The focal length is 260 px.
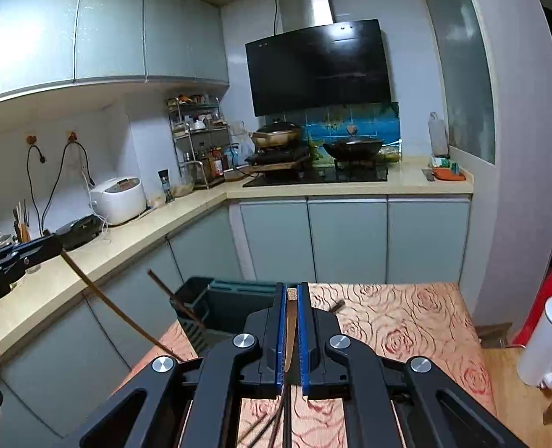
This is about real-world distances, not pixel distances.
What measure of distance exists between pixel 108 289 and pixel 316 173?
1122 mm

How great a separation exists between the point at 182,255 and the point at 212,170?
692 millimetres

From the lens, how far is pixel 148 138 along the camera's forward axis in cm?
128.5

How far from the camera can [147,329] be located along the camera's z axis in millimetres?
853

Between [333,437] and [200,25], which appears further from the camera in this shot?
[200,25]

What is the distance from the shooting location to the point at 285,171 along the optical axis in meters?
1.464

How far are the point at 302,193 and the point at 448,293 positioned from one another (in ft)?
2.650

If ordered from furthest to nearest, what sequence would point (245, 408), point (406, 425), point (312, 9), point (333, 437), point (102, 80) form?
point (312, 9) → point (102, 80) → point (245, 408) → point (333, 437) → point (406, 425)

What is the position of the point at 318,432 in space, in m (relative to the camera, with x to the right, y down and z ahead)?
(0.055, 0.295, 0.274)

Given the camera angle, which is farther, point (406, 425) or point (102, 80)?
point (102, 80)

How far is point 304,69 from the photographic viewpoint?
4.355ft

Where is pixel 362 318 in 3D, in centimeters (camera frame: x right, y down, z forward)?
(17.5, 19.5, 48.5)

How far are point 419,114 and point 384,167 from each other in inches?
16.92

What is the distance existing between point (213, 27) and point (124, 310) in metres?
1.815

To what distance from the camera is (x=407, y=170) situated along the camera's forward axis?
1.205 m

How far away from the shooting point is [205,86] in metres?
1.490

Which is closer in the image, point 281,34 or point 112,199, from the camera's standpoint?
point 112,199

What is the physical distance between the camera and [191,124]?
1.428 m

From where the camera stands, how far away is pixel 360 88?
1.262 metres

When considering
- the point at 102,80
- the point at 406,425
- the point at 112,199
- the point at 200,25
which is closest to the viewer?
the point at 406,425

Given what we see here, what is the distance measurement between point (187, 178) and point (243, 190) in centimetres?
46.8

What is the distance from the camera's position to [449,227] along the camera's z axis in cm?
94.8

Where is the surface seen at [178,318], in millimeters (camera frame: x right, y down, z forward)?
(-163, 155, 386)
